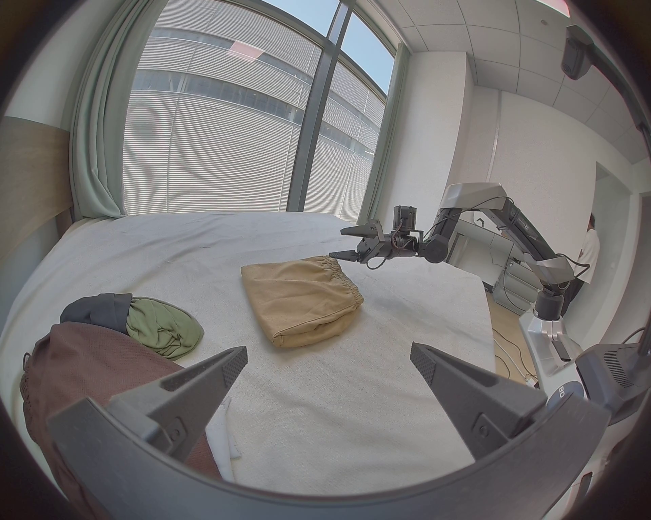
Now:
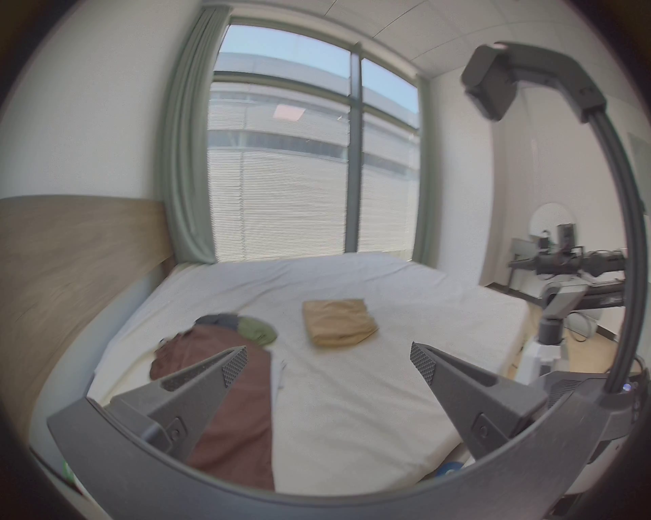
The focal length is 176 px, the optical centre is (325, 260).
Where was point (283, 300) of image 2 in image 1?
[210, 267]
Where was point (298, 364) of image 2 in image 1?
[254, 391]
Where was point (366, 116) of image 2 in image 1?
[337, 68]
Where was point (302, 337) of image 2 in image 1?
[248, 332]
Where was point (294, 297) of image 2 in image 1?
[227, 262]
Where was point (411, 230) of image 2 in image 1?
[359, 197]
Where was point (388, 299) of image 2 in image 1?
[356, 266]
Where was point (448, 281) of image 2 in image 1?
hidden
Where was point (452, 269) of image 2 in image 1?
hidden
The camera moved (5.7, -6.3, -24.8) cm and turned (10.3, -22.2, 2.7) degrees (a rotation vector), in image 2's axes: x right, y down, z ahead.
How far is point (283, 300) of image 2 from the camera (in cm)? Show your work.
In image 1: (210, 267)
Lens distortion: too large to triangulate
Estimated depth: about 74.9 cm
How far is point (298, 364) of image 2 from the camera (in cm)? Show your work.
In image 1: (254, 391)
Lens distortion: too large to triangulate
Estimated depth: about 42.9 cm
